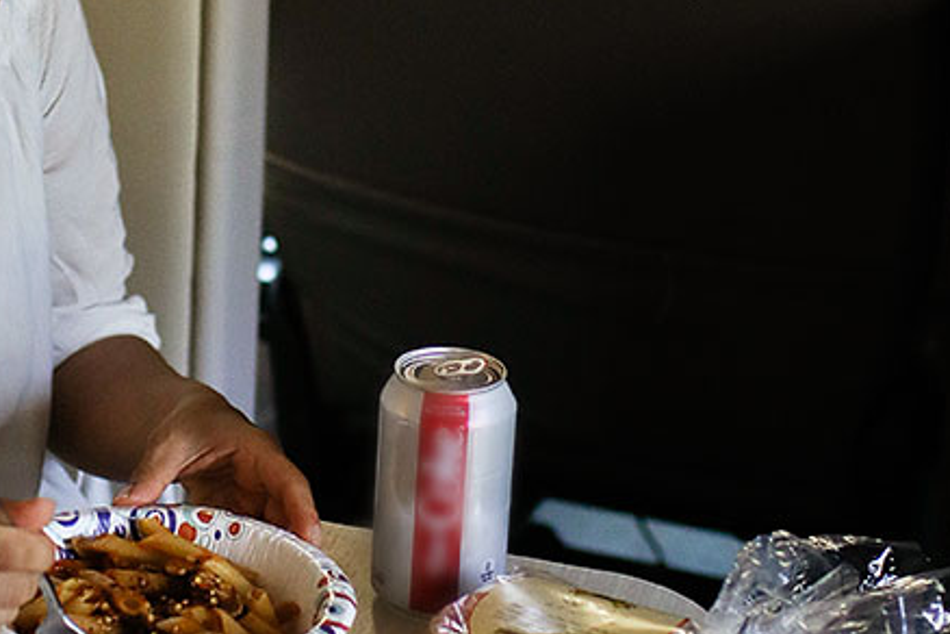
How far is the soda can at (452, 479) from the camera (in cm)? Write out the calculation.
Edges: (451, 346), (432, 612)
Actual size: about 15.3 cm
Size in pixels = sqrt((451 - 432)^2 + (612 - 346)^2) = 267 px
Focal length: about 2770 px
Distance from the camera = focal length * actual size / size in pixels = 2770 * 15.3 / 267 = 158.7 cm
